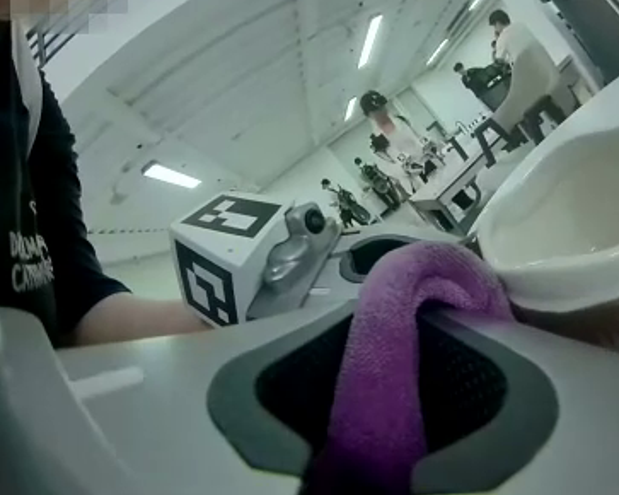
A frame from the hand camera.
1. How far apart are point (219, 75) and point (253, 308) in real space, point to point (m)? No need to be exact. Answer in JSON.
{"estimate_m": 3.0}
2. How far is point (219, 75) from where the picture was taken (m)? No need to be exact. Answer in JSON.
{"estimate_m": 2.3}
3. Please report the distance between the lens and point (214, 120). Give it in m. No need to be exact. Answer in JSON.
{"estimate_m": 3.1}
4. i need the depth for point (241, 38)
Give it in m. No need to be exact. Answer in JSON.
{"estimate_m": 2.0}
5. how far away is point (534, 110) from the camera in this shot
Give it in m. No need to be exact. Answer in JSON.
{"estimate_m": 0.5}
